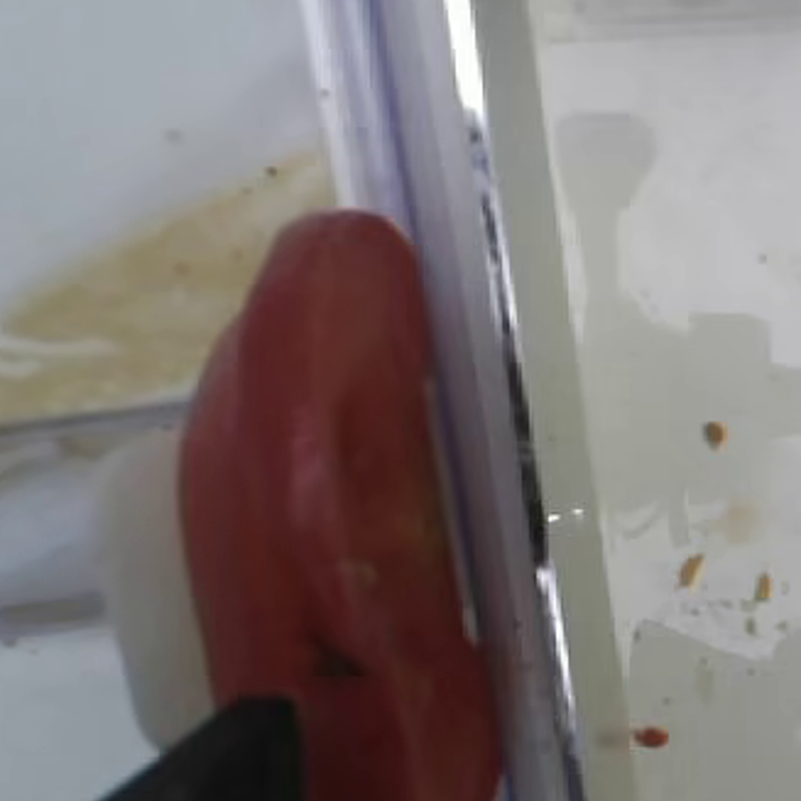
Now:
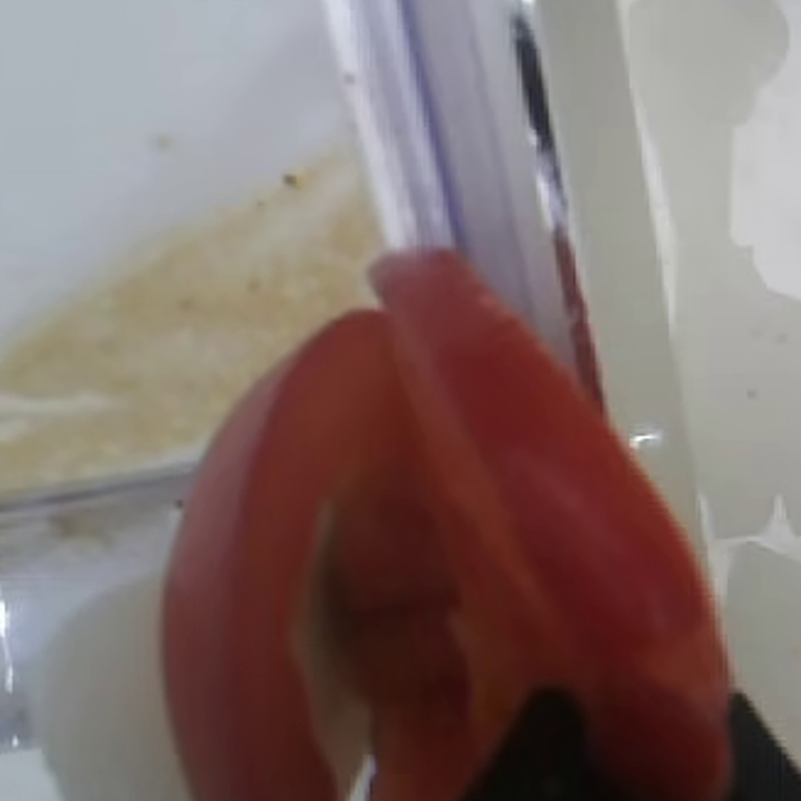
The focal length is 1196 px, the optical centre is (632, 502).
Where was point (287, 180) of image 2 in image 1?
[269, 171]
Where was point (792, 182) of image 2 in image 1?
[662, 189]
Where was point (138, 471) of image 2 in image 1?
[131, 404]
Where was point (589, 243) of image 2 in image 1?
[505, 230]
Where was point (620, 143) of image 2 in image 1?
[531, 153]
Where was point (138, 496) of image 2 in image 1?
[130, 424]
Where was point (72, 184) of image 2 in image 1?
[94, 168]
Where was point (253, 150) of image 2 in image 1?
[242, 147]
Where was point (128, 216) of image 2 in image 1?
[138, 195]
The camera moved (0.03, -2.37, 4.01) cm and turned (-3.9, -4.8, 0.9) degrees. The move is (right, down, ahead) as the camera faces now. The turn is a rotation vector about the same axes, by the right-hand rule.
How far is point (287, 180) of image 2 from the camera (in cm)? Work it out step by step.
Same point in image 1: (269, 171)
Lens distortion: small
Corrected for the turn = (269, 171) rotated by (3.9, 4.8, -0.9) degrees = (364, 95)
Shift in y = 95 - 180 = -85 px
Pixels from centre = 95 - 502 = -407 px
Depth = (focal length · move down - pixels from centre · move ahead) / shift = (1196 · (-2.37) - (-407) · 4.01) / (-85) = (-2834.52 - (-1632.07)) / (-85) = -1202.45 / (-85) = 14.1 cm
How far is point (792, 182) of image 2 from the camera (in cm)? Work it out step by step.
Same point in image 1: (662, 189)
Lens distortion: small
Corrected for the turn = (662, 189) rotated by (3.9, 4.8, -0.9) degrees = (759, 97)
Shift in y = 97 - 182 = -85 px
Pixels from centre = 97 - 502 = -405 px
Depth = (focal length · move down - pixels from centre · move ahead) / shift = (1196 · (-2.37) - (-405) · 4.01) / (-85) = (-2834.52 - (-1624.05)) / (-85) = -1210.47 / (-85) = 14.2 cm
